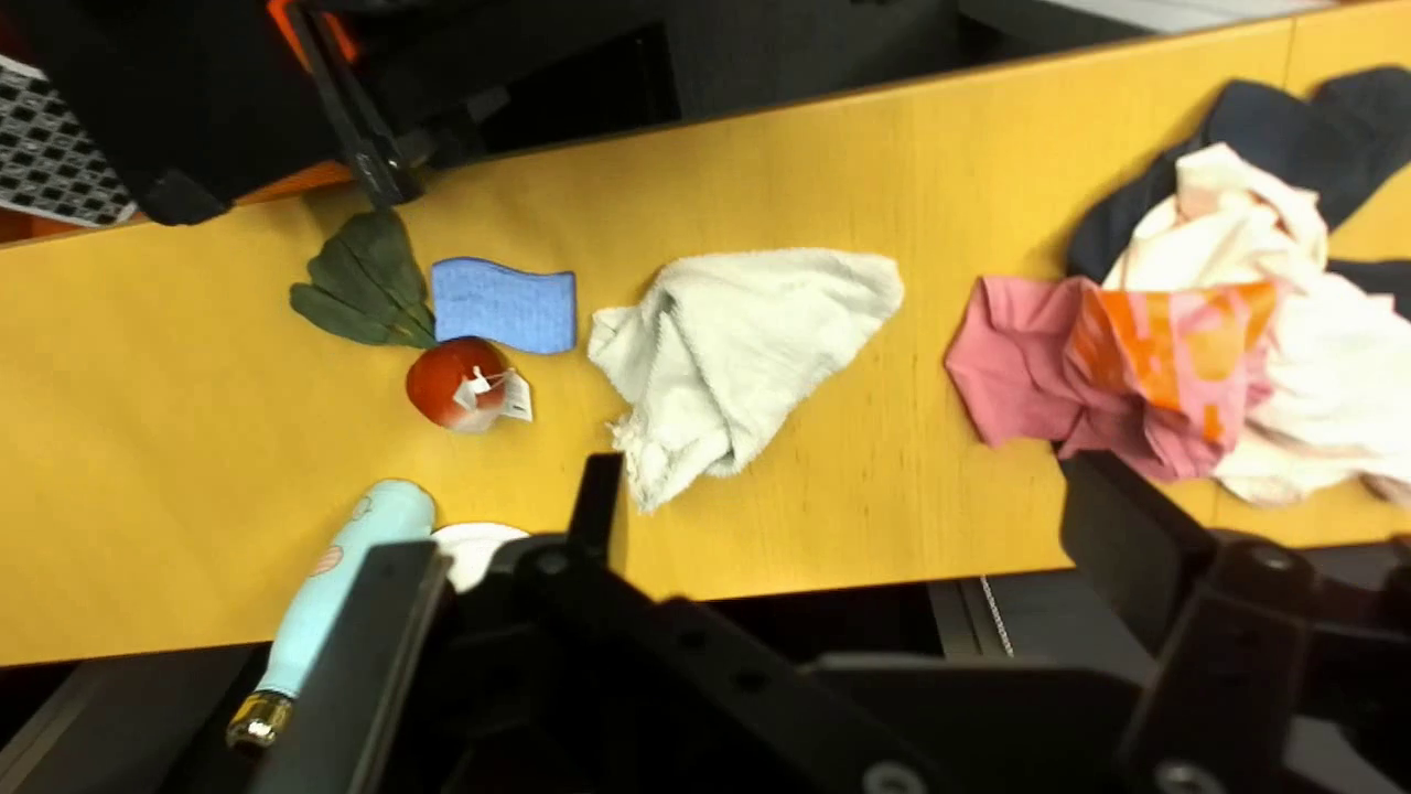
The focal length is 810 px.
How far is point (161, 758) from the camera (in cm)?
109.1
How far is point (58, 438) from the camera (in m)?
0.76
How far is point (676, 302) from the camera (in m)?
0.60
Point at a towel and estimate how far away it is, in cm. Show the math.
Pixel: (756, 321)
Edge pixels: (628, 402), (899, 279)
Span in the image = √((899 - 628)² + (402 - 279)²) = 298 px
Actual span ≈ 23.4 cm
Distance from the camera = focal length · actual span / span in the image = 810 · 23.4 / 298 = 63.6 cm
